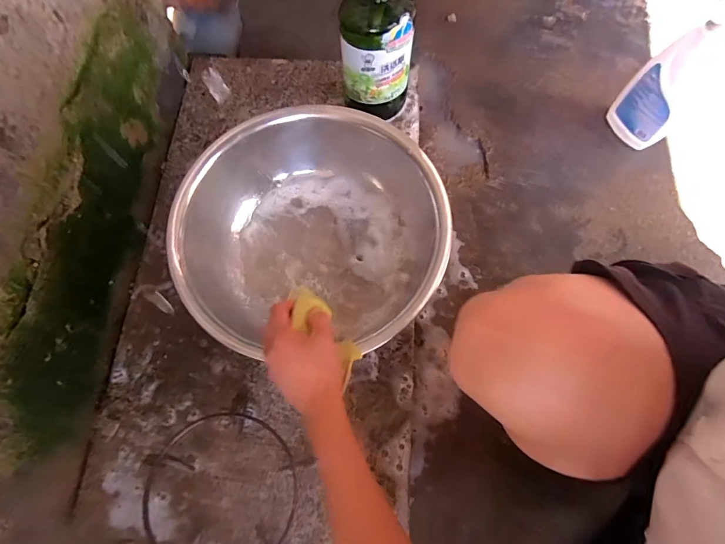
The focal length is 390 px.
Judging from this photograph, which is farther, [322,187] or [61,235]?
[322,187]

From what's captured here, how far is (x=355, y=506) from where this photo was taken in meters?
0.296

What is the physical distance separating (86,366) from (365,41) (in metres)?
0.600

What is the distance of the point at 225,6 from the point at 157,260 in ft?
1.948

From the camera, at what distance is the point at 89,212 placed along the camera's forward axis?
52.0 cm

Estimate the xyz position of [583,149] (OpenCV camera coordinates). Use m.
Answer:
(0.397, -0.220, 0.697)

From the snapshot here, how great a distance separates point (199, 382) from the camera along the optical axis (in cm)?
56.8

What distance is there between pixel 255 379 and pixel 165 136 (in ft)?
1.544

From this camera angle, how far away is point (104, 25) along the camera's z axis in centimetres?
54.4

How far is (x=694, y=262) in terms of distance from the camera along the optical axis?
61.1cm

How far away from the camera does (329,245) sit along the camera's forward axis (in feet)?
1.996

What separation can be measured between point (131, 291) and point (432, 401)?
50.1 centimetres

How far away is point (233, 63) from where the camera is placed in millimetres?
753

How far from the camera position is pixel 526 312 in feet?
0.778

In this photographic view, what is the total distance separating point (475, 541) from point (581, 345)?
1.444ft

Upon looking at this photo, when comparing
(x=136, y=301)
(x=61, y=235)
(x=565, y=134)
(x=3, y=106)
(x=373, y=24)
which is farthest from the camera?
(x=565, y=134)

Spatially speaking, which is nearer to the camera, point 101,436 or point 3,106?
point 3,106

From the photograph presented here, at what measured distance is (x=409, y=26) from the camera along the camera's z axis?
1.771 feet

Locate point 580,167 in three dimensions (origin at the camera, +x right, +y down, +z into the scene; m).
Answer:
(0.386, -0.184, 0.686)

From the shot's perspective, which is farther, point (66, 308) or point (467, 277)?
point (467, 277)

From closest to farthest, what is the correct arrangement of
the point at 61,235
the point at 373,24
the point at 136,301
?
1. the point at 61,235
2. the point at 373,24
3. the point at 136,301

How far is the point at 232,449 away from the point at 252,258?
0.908 ft

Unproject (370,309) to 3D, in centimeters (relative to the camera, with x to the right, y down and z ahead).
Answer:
(1.2, 5.4, 56.6)
